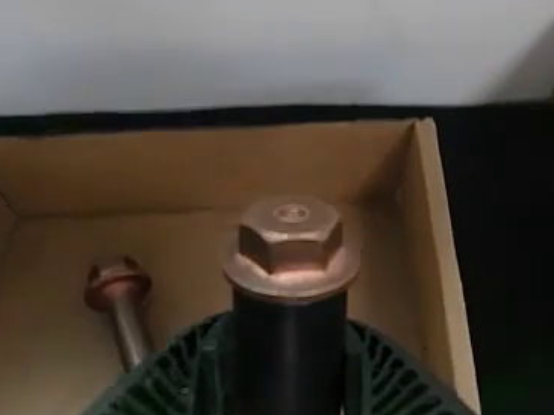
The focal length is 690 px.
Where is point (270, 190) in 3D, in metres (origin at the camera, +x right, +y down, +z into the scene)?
(-0.002, -0.006, 0.240)

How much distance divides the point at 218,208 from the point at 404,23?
9.3cm

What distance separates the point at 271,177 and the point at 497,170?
8.2 cm

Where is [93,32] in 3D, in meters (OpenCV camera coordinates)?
(-0.066, -0.063, 0.251)

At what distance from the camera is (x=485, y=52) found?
250mm

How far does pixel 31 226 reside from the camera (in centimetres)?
25.6

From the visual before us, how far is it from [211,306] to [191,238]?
0.091 ft

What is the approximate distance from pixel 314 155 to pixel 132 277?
0.071 metres

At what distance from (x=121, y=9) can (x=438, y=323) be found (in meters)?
0.150

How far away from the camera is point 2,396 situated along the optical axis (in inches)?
8.64

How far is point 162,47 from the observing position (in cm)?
25.5

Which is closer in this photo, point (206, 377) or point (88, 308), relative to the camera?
point (206, 377)

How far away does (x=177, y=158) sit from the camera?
228 millimetres

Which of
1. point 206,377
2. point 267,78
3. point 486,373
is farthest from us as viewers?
point 267,78

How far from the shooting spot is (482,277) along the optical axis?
0.223 m

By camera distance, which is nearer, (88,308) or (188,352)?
(188,352)

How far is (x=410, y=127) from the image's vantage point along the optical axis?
218 millimetres

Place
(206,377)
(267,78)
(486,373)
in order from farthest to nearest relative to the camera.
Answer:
(267,78)
(486,373)
(206,377)

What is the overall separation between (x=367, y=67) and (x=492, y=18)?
48mm

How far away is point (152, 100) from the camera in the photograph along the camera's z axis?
0.279m

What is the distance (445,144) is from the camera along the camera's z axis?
0.849 ft

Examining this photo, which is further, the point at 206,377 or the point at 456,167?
the point at 456,167

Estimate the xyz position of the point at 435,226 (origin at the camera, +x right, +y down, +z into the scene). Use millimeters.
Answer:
(46, 5, 197)
